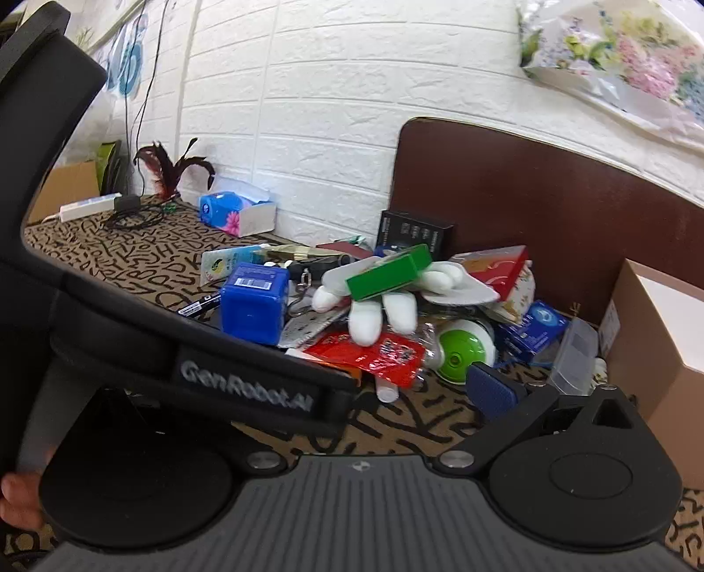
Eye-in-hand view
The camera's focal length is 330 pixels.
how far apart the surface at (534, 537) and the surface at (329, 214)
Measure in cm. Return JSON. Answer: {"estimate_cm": 59.0}
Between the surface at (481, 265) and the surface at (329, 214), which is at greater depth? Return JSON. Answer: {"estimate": "surface at (329, 214)"}
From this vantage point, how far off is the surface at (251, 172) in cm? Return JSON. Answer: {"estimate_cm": 65.1}
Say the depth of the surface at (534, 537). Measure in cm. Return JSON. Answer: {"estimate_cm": 3.4}
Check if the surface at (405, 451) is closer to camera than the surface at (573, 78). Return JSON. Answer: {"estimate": true}
